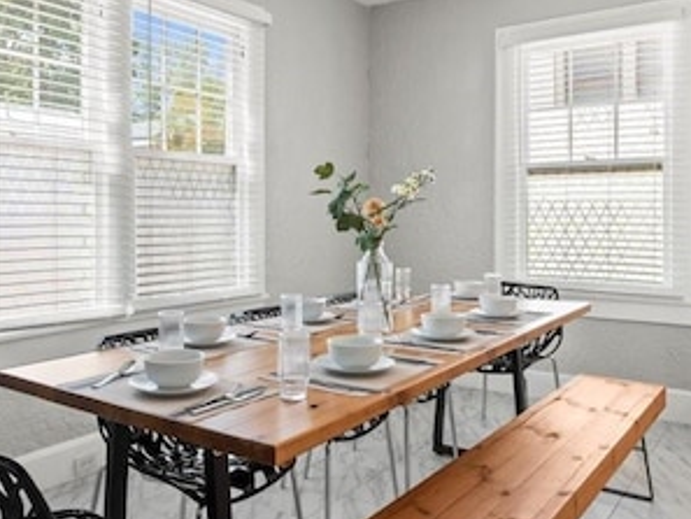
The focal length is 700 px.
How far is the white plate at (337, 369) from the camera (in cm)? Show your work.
Edge pixels: (315, 367), (395, 364)
True size ≈ 20.8 cm
Apparent size = √((395 − 315)² + (367 − 364)²) = 80 px
Distance = focal length × true size / apparent size = 700 × 20.8 / 80 = 182.0 cm
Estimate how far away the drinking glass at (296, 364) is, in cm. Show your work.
Edge pixels: (294, 328), (294, 403)
True size ≈ 17.2 cm
Apparent size = 403 − 328 = 75 px
Distance = focal length × true size / apparent size = 700 × 17.2 / 75 = 160.5 cm
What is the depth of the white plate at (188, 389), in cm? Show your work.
Edge pixels: (128, 384), (218, 379)
True size ≈ 21.1 cm
Apparent size = √((218 − 128)² + (384 − 379)²) = 90 px
Distance = focal length × true size / apparent size = 700 × 21.1 / 90 = 164.1 cm
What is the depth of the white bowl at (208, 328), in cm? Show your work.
Edge pixels: (182, 330), (228, 330)
True size ≈ 14.1 cm
Apparent size = 228 − 182 = 46 px
Distance = focal length × true size / apparent size = 700 × 14.1 / 46 = 214.6 cm
